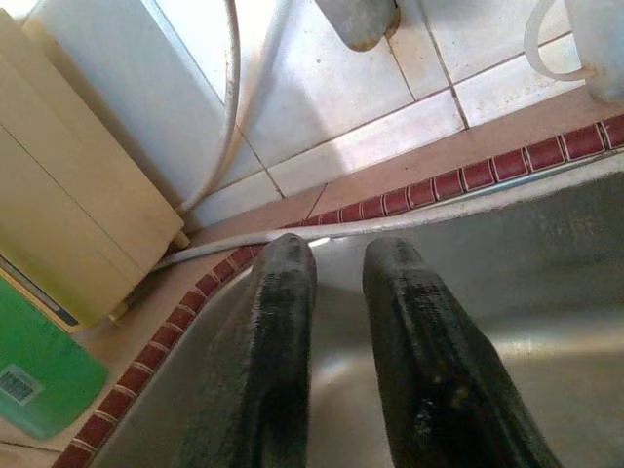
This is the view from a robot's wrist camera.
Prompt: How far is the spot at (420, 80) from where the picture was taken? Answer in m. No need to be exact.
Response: 0.30

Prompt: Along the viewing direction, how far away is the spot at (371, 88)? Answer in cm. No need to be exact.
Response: 31

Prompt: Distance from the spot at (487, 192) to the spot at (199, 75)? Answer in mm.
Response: 265

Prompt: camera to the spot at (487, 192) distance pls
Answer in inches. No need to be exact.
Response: 9

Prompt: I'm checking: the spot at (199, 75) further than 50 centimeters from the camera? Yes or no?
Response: no

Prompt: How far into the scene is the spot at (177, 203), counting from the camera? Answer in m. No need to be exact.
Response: 0.45

